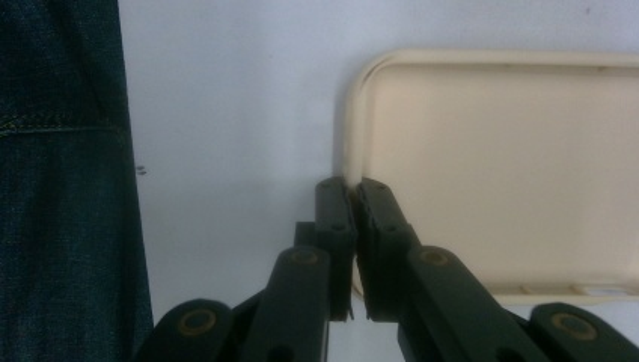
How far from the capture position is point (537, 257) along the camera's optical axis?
0.118m

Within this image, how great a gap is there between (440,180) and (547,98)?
43 millimetres

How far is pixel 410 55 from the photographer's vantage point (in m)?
0.099

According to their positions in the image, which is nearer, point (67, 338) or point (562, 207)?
point (562, 207)

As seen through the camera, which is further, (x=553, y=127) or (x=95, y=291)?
(x=95, y=291)

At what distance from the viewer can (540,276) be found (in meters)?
0.113

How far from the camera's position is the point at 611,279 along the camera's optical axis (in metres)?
0.122

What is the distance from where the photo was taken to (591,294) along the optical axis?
0.112 m

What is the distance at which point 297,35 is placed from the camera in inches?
3.80

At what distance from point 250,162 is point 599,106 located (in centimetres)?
11.6

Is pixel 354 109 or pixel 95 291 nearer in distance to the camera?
pixel 354 109

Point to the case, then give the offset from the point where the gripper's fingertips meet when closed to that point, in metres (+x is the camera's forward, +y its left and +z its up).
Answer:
(498,166), offset (-0.002, -0.052, 0.013)

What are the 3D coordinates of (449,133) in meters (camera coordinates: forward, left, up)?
(0.106, -0.043, 0.016)

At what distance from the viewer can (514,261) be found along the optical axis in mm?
118

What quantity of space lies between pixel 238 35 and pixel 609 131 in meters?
0.125

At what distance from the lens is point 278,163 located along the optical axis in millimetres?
105

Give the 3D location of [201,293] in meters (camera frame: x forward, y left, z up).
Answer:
(0.115, 0.041, -0.039)

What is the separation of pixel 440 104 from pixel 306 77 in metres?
0.043
